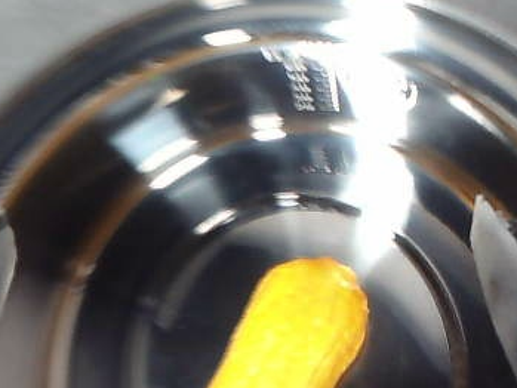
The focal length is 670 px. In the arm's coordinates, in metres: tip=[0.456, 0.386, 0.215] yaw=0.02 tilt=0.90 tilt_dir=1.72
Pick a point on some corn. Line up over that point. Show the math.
Corn: pixel (297, 333)
Where the gripper would land: (297, 333)
Error right in the image: about 0.000 m
Error up in the image: about 0.000 m
Image right, in the arm's axes = (cos(yaw), sin(yaw)) = (cos(0.02), sin(0.02)) = (1.000, 0.020)
Image up, in the arm's axes = (-sin(yaw), cos(yaw)) = (-0.020, 1.000)
Move = error right * image right + error up * image up = 0.000 * (1.000, 0.020) + 0.000 * (-0.020, 1.000) = (0.000, 0.000) m
Goal = tip + move = (0.456, 0.386) + (0.000, 0.000) = (0.456, 0.386) m
Distance to move = sqrt(0.000^2 + 0.000^2) = 0.000 m
Lined up before moving (within 0.02 m)? 0.000 < 0.02, so yes
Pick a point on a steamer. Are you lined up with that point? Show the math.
Steamer: pixel (354, 15)
Where the gripper would land: (297, 333)
Error right in the image: about 0.027 m
Error up in the image: about 0.091 m
Image right, in the arm's axes = (cos(yaw), sin(yaw)) = (cos(0.02), sin(0.02)) = (1.000, 0.020)
Image up, in the arm's axes = (-sin(yaw), cos(yaw)) = (-0.020, 1.000)
Move = error right * image right + error up * image up = 0.027 * (1.000, 0.020) + 0.091 * (-0.020, 1.000) = (0.025, 0.092) m
Goal = tip + move = (0.456, 0.386) + (0.025, 0.092) = (0.481, 0.478) m
Distance to move = sqrt(0.025^2 + 0.092^2) = 0.095 m
Lined up (within 0.02 m)? 0.095 >= 0.02, so no
